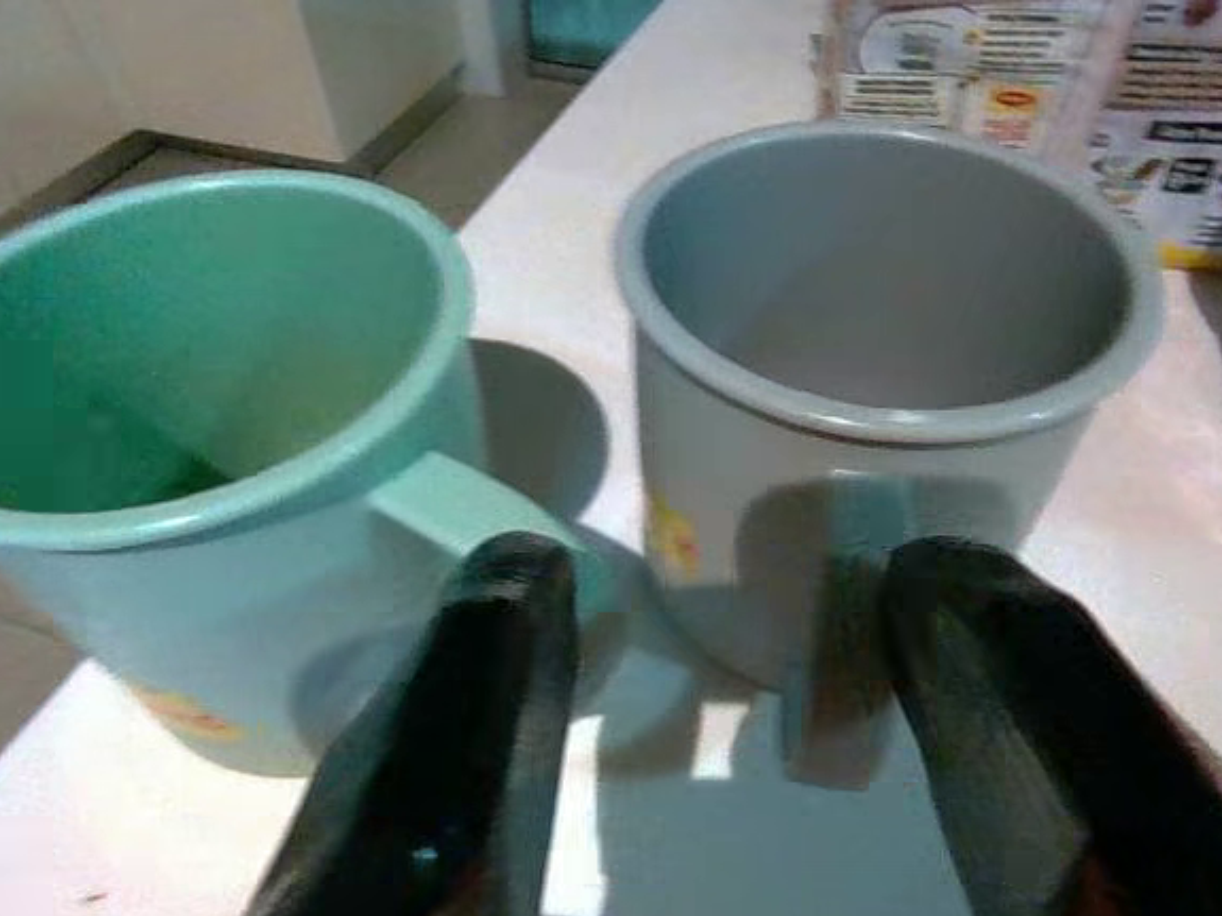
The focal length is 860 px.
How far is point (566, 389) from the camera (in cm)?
22.4
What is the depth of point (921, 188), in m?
0.16
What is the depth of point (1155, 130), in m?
0.22
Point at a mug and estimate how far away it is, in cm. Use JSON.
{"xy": [889, 317], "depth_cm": 17.7}
